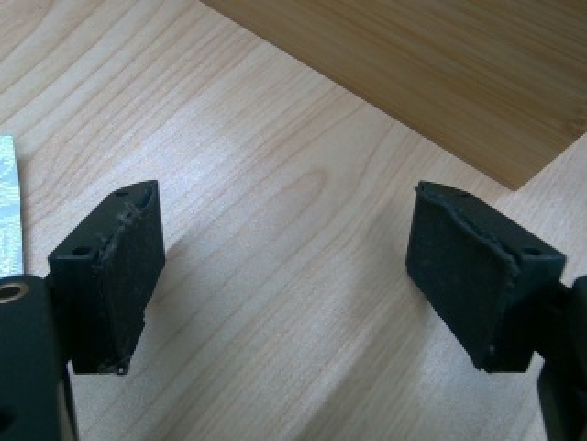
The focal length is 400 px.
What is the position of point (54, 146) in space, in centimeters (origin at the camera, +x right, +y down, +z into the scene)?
(-7.2, -2.2, 11.3)

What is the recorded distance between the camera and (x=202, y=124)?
12.1 centimetres

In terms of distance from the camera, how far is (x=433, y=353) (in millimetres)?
98

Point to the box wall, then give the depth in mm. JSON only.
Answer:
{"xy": [468, 74], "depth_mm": 102}

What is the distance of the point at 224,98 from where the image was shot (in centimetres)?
12.6

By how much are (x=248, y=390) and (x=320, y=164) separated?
64 millimetres

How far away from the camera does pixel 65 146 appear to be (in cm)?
11.4

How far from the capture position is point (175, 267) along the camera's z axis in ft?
0.331

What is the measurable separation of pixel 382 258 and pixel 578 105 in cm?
5.5

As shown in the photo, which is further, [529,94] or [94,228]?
[529,94]

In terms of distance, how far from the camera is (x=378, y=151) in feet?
0.400

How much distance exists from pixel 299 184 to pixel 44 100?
86 millimetres

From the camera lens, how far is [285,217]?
11.0cm

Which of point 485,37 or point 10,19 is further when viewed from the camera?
point 10,19

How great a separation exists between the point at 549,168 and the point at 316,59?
0.258 ft

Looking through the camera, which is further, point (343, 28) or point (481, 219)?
point (343, 28)

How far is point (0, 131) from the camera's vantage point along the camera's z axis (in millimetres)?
114

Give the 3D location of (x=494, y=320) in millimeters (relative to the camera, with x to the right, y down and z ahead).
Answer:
(33, 17, 69)
